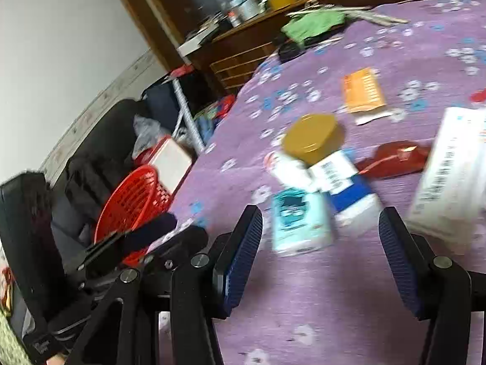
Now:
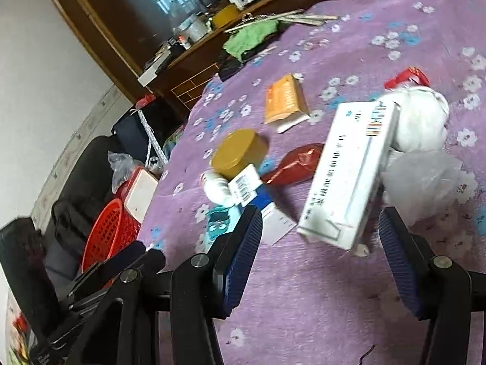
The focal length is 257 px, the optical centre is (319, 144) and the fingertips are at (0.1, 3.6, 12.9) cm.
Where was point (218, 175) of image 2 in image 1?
[294, 157]
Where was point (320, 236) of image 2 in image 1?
[431, 231]
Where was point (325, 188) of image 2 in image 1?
[438, 186]
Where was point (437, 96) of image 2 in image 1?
out of view
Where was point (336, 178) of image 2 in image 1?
[451, 177]
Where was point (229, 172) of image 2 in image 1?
[306, 156]
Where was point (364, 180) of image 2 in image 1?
[479, 182]
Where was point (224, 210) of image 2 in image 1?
[298, 195]
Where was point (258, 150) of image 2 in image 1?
[337, 138]
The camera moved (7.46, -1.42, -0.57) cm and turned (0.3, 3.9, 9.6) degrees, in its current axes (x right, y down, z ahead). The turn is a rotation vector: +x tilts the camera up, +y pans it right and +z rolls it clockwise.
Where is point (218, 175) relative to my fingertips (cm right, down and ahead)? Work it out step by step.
Match in image 1: (294, 157)
Lens distortion: too large to triangulate
Estimated depth ≈ 29.1 cm
Right of the camera ≈ -12.2 cm
Down from the camera ≈ 3.7 cm
Offset = (right, down, depth) − fingertips = (-12.2, 3.7, 29.1) − (0.1, 3.6, 12.9) = (-12.3, 0.1, 16.2) cm
If I closed now, would that point be between the fingertips? no
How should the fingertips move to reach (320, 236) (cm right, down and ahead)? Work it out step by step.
Match in image 1: (431, 231)
Lens distortion: too large to triangulate
Estimated depth ≈ 16.4 cm
Right of the camera ≈ 0.1 cm
Down from the camera ≈ 6.1 cm
Offset = (right, down, depth) − fingertips = (0.1, 6.1, 16.4) − (0.1, 3.6, 12.9) = (0.0, 2.5, 3.5) cm
If I closed now, would that point be between the fingertips? no
